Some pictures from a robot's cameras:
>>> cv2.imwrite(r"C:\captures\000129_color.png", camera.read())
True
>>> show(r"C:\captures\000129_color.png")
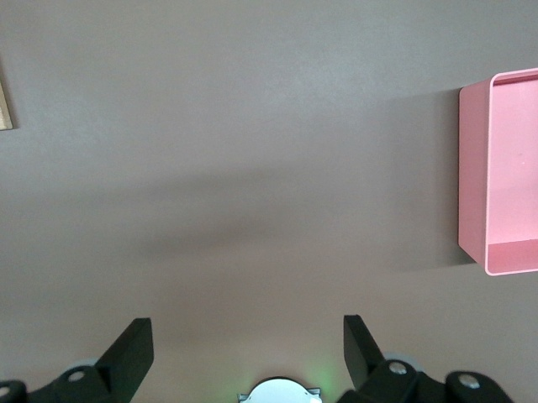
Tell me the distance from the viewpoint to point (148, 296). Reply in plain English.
It's about 678 mm away.
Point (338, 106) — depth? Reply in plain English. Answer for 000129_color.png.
That's 575 mm.
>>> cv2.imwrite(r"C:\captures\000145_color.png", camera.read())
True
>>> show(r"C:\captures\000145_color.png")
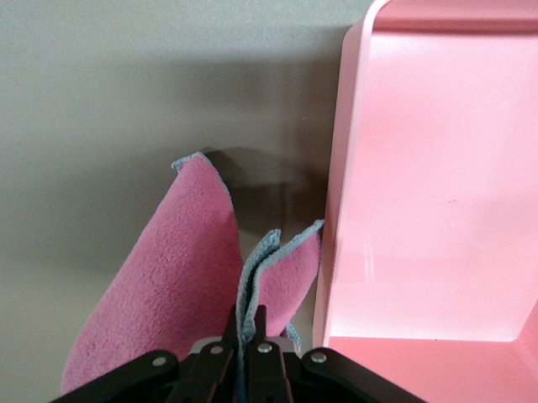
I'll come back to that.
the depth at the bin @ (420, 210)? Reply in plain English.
I'd say 280 mm.
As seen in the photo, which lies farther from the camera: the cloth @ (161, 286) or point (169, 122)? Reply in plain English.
Point (169, 122), it's more distant.
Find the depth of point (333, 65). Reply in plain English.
I'd say 237 mm.
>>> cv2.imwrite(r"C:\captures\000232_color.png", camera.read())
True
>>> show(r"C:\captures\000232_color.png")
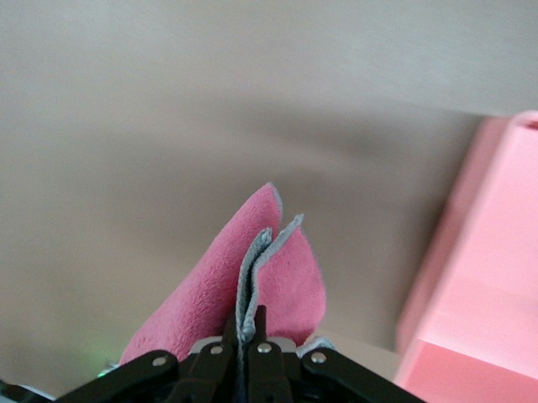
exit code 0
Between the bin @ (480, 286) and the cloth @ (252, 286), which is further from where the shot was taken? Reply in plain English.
The bin is more distant.
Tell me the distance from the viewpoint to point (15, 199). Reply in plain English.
About 592 mm.
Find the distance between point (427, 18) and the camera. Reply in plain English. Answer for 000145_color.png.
That's 196 mm.
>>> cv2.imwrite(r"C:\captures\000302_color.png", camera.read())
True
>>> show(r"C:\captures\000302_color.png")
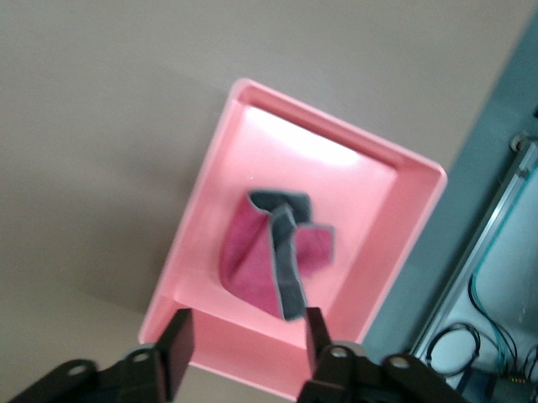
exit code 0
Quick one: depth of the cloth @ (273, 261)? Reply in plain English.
Its depth is about 432 mm.
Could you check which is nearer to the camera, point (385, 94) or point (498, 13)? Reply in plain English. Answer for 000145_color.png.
Going with point (498, 13).
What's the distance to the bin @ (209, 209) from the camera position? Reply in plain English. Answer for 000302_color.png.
About 442 mm.
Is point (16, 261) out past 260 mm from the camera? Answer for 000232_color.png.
yes
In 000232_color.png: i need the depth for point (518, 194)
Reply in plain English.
Estimated at 354 mm.
